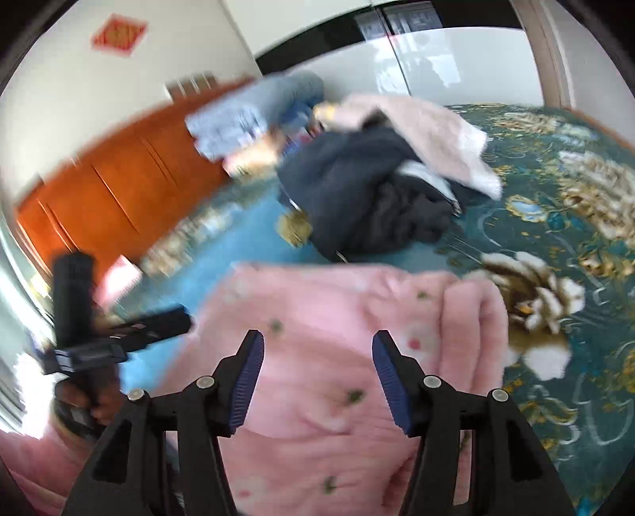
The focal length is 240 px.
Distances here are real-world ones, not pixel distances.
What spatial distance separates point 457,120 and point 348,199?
26.0 cm

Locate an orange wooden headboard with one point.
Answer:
(111,191)

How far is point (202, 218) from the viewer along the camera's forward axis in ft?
3.121

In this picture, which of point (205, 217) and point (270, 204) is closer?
point (270, 204)

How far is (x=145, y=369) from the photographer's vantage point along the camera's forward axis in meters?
0.351

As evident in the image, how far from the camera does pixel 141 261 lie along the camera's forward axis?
0.870 metres

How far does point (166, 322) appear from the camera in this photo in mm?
239

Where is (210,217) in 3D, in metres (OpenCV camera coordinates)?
(-0.426, -0.224, 0.898)

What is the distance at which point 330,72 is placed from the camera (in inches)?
53.61

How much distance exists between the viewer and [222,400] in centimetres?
6.6

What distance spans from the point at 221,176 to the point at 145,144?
482 mm

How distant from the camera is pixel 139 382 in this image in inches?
13.17

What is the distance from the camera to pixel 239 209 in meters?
0.805

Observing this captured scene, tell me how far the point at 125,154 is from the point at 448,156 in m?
1.203

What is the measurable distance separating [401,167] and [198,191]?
1090 millimetres

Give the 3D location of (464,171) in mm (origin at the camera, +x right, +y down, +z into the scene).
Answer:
(215, -149, 286)

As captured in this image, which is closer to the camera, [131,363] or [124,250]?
[131,363]
